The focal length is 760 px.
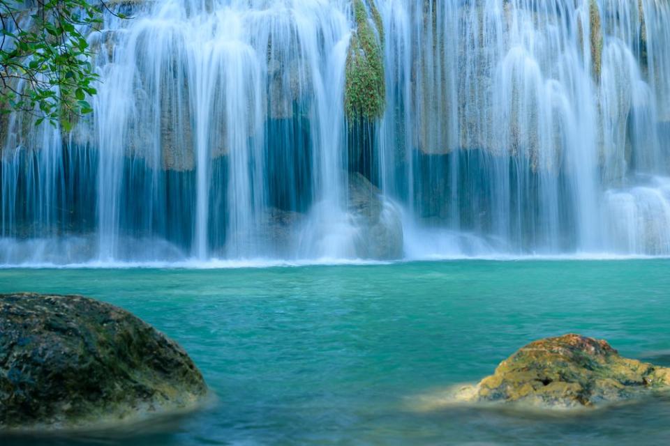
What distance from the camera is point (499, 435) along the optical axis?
13.4 ft

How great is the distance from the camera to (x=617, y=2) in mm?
25031

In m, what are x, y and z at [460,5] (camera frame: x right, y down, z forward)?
(4.08, -7.06, 24.56)

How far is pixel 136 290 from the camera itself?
1257 cm

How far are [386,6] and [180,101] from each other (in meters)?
7.33

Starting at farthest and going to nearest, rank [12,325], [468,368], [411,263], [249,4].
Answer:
[249,4] > [411,263] > [468,368] > [12,325]

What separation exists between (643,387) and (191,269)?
13.8 metres

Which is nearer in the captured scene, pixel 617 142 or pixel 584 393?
pixel 584 393

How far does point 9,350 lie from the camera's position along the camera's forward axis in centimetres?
408

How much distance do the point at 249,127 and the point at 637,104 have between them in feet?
43.1

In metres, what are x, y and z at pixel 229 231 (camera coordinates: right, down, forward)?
(-2.98, 0.25, 21.39)

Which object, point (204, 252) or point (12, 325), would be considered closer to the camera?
point (12, 325)

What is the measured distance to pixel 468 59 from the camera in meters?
24.3

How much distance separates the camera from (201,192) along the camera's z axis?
2167cm

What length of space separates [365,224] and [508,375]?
16.1 m

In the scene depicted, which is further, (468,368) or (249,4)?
(249,4)

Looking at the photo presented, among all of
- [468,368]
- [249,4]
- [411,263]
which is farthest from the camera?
[249,4]

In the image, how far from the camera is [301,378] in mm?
5770

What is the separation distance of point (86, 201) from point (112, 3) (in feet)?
20.6

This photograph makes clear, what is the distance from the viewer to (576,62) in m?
24.2

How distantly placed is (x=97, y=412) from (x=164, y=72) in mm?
18959

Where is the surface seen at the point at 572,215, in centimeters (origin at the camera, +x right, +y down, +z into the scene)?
(744, -23, 2375)

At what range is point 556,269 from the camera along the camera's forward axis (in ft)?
54.9
